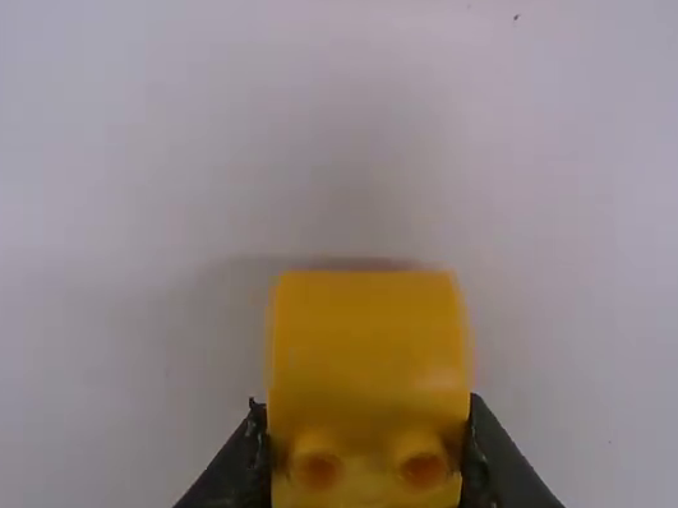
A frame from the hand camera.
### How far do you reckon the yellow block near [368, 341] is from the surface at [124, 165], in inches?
2.3

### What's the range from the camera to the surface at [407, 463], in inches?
3.1

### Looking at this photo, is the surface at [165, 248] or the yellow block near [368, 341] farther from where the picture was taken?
surface at [165, 248]

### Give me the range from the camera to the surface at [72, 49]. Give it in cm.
9.0

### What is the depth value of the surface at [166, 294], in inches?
4.0

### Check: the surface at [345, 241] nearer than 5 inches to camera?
yes

